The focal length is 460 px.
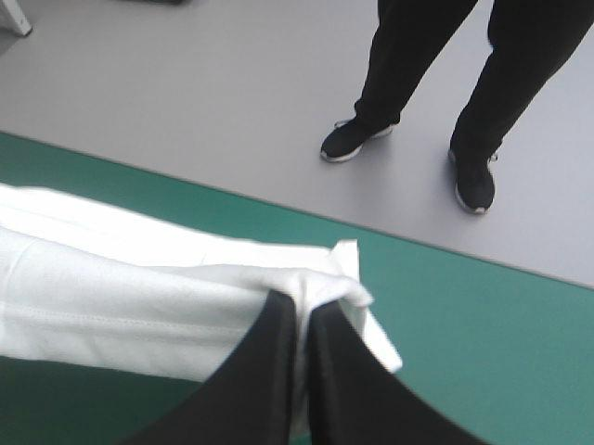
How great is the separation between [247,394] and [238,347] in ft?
0.056

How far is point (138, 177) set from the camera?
1.387ft

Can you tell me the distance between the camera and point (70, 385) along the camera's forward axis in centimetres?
32.7

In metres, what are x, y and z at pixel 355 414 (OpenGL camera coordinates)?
(0.009, -0.031, -0.066)

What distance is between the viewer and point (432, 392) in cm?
31.0

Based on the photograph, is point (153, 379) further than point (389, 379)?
Yes

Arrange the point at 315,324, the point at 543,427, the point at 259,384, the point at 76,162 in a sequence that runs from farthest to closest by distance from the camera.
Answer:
the point at 76,162 → the point at 543,427 → the point at 315,324 → the point at 259,384

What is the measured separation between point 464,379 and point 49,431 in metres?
0.282

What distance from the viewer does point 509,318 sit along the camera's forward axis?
0.335 m

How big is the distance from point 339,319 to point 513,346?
277 millimetres

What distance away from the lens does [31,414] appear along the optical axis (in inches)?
12.47

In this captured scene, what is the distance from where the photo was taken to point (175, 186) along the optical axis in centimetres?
41.5

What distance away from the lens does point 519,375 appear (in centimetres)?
31.3

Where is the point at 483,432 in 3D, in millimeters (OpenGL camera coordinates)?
(120, -148, -296)

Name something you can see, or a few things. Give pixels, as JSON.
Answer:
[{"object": "T-shirt", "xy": [139, 286]}]

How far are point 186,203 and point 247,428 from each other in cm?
35.4

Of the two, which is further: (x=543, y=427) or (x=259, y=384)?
(x=543, y=427)

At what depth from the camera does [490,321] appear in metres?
0.334
